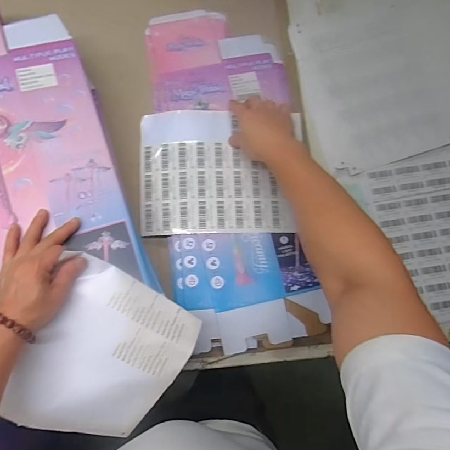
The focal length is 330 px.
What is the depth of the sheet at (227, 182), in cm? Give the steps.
Endpoints: (140, 217), (293, 217)
True size ≈ 25.5 cm
Size in pixels = 293 - 140 = 153 px
Distance from the camera = focal length × true size / size in pixels = 330 × 25.5 / 153 = 55.0 cm
